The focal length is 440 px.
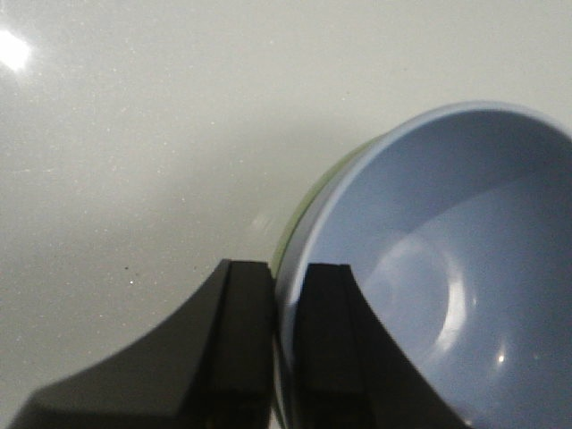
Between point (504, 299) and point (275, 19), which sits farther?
point (275, 19)

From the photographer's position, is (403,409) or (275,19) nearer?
(403,409)

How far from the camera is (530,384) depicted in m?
0.159

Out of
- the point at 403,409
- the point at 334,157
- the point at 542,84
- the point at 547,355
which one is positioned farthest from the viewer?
the point at 542,84

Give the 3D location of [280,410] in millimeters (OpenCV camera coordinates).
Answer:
(-1, 47, 96)

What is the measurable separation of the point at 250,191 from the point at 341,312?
0.347 ft

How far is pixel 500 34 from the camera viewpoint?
22.3 centimetres

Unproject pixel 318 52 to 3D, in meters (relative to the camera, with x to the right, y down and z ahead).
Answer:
(0.015, -0.066, 0.205)

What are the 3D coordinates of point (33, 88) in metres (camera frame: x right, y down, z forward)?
(-0.103, -0.043, 0.180)

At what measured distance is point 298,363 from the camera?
8.7 cm

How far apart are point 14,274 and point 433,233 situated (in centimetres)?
16.3

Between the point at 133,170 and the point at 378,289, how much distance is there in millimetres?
111

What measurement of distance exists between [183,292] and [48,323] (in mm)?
52

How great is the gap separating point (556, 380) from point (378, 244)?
77 millimetres

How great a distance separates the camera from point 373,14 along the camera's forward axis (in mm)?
212

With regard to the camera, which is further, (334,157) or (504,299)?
(334,157)

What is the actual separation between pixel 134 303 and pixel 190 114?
82mm

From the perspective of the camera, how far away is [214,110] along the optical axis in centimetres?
19.3

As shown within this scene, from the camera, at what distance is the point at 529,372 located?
161 mm

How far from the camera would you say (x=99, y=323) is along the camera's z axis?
175mm

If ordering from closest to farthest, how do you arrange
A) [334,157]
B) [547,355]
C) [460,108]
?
1. [460,108]
2. [547,355]
3. [334,157]

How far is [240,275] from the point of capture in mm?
107

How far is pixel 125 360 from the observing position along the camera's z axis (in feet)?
0.237
